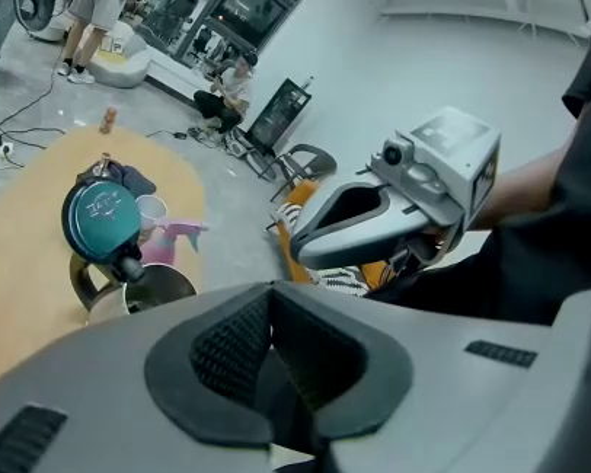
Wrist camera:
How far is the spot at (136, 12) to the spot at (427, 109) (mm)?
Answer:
approx. 3675 mm
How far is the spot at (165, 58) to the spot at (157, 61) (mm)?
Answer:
approx. 114 mm
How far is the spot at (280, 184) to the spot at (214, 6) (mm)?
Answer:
approx. 2514 mm
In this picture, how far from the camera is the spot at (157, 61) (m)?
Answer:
approx. 1.707 m
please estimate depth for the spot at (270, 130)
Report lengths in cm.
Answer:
approx. 249.6 cm
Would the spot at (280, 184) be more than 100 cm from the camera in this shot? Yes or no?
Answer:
yes
